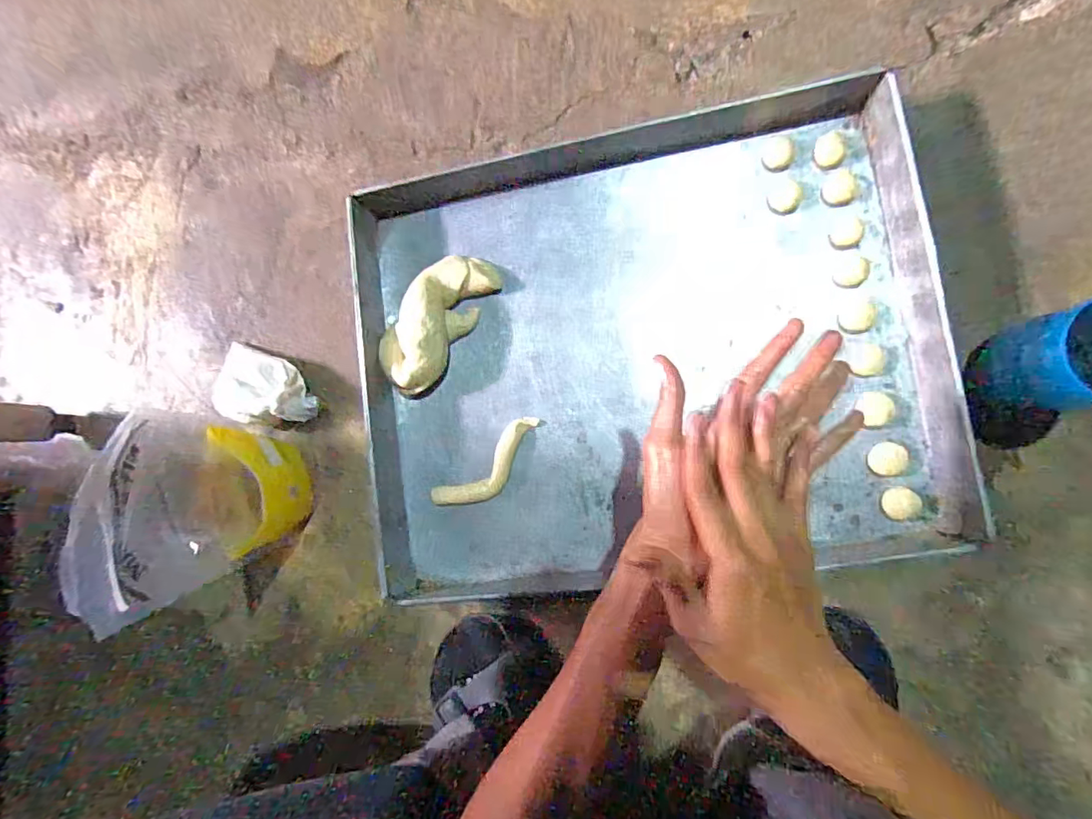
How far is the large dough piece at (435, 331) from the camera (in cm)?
53.7
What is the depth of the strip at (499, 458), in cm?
53.5
